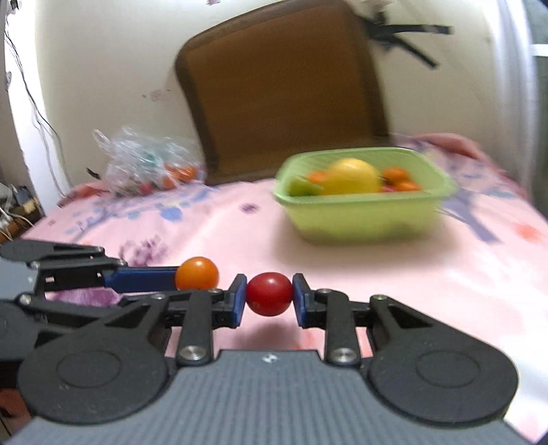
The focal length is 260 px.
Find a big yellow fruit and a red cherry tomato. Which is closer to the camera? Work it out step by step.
Big yellow fruit: pixel (351, 175), depth ≈ 22.8 cm
Red cherry tomato: pixel (269, 297), depth ≈ 12.6 cm
Compare the depths: 12.6 < 22.8
Closer: red cherry tomato
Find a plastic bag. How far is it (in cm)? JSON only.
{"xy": [143, 166], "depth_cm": 52.2}
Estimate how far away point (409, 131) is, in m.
0.424
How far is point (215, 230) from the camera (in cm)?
31.3
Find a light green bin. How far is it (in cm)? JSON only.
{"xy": [364, 217], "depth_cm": 21.0}
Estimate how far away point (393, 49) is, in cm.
35.5
